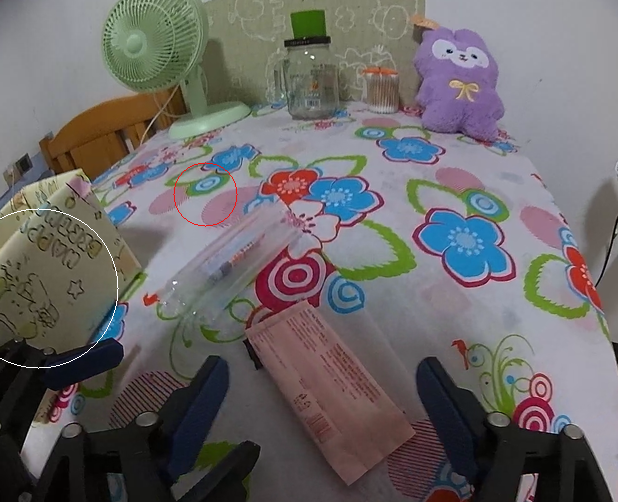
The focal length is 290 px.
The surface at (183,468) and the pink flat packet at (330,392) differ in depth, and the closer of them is the surface at (183,468).
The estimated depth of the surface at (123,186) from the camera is 35.8 cm.
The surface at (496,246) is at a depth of 18.3 cm.
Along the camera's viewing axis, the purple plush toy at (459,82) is 31.7 cm out.
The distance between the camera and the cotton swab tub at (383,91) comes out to 41.2 cm.
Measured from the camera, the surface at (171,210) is 27.0 cm away.
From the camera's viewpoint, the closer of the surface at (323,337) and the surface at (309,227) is the surface at (323,337).
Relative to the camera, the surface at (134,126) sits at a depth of 67.0 cm.
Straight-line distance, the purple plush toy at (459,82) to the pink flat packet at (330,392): 42.0 cm.
